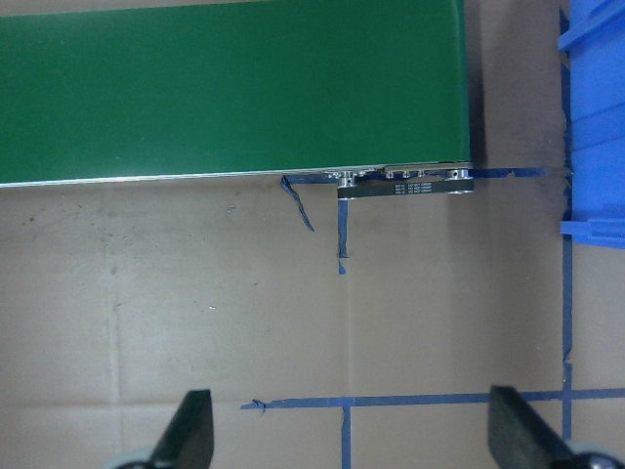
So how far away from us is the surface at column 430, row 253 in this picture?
Approx. 48.3 cm.
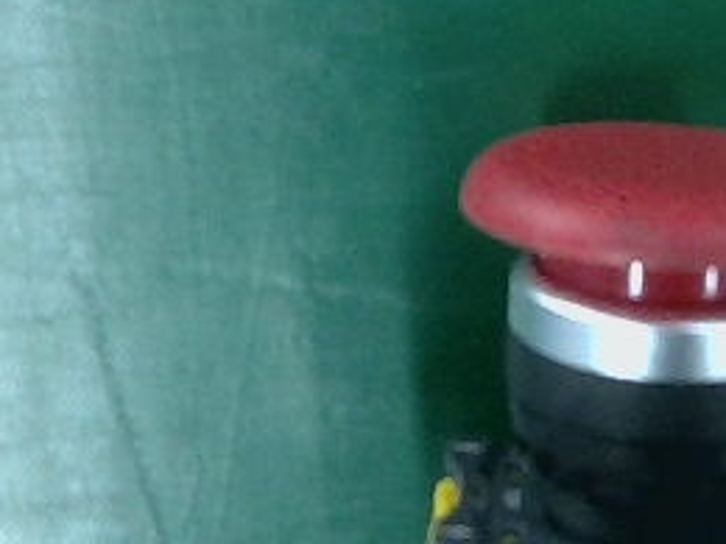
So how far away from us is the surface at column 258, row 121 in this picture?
Approx. 15.9 cm.
